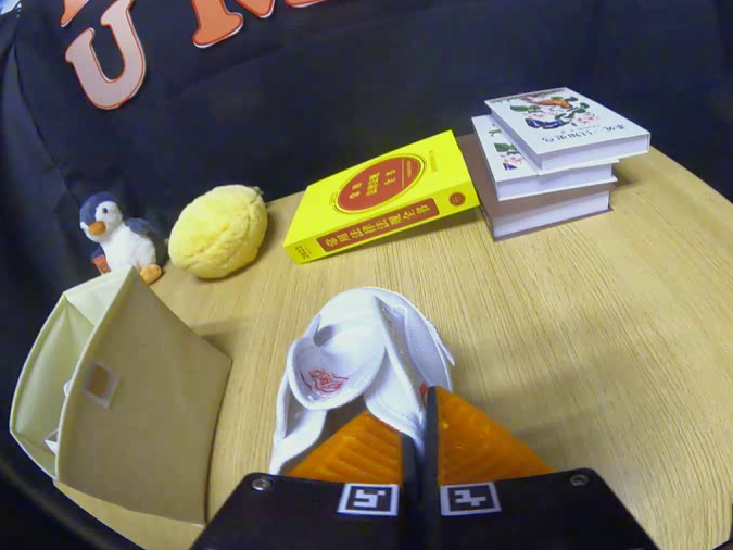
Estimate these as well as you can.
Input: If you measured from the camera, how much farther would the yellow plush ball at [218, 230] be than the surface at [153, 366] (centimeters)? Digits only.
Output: 20.2
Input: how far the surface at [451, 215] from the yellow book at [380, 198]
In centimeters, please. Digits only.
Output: 9.9
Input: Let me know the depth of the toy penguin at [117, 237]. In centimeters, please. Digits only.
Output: 57.2
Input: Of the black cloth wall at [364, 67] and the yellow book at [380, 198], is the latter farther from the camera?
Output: no
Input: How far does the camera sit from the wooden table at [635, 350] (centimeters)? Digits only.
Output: 22.4
